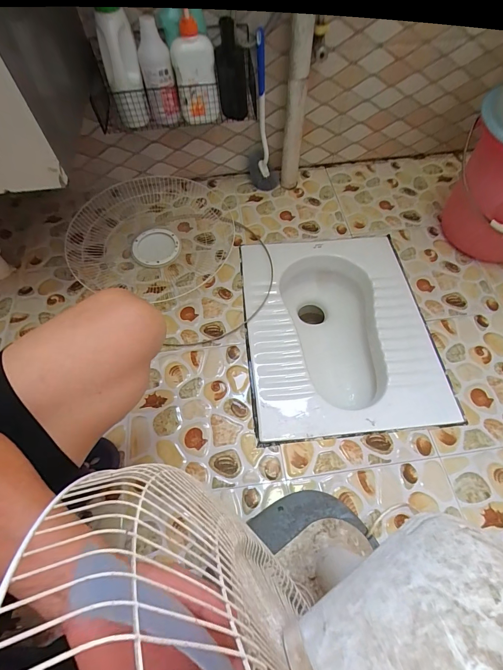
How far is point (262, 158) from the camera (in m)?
0.838
